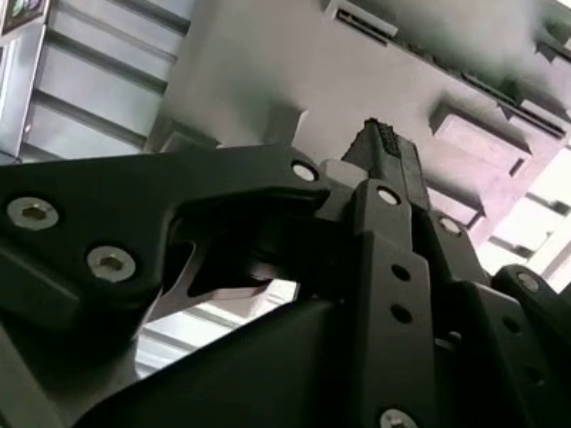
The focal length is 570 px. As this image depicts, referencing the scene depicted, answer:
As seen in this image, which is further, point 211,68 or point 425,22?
point 211,68

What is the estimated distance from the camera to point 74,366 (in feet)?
0.252

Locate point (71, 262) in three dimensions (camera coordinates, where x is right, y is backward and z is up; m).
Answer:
(-0.027, -0.076, -0.006)

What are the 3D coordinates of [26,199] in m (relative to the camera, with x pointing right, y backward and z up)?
(-0.036, -0.082, 0.002)

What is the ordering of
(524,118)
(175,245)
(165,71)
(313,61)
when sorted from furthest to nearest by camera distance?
(165,71) → (313,61) → (524,118) → (175,245)

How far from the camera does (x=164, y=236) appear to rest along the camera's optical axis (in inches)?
3.41

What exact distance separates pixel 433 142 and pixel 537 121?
0.060 m

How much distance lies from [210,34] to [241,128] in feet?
0.185

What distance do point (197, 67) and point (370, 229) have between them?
0.233 metres

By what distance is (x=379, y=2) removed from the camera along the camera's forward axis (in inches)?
11.05

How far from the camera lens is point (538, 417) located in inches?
2.94

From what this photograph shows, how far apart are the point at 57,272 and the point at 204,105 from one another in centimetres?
26.4

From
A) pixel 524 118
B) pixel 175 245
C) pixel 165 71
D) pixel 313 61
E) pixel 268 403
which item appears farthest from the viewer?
pixel 165 71

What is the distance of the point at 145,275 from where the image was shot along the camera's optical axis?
0.079 meters

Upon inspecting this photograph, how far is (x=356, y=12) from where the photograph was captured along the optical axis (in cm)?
26.1

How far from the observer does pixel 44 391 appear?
0.236 feet

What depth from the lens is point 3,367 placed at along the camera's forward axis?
3.08 inches

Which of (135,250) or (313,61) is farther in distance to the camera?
(313,61)

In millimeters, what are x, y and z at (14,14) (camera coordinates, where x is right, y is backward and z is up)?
(-127, -273, 94)

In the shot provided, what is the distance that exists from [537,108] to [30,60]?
27.5cm

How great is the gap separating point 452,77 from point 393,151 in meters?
0.157

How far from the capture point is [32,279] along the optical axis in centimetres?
7.4

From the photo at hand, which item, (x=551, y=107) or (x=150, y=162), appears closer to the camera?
(x=150, y=162)
